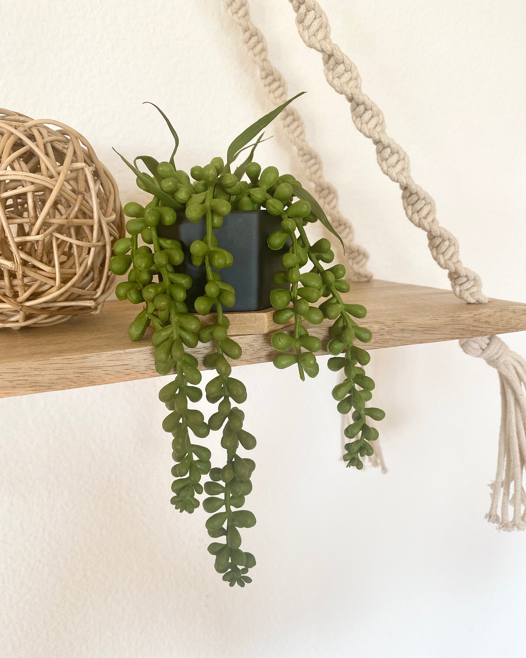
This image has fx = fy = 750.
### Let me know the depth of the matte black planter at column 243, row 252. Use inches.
18.9

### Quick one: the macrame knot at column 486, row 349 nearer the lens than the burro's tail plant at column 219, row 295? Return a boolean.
False

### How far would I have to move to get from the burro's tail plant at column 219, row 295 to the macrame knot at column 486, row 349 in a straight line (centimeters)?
26.9

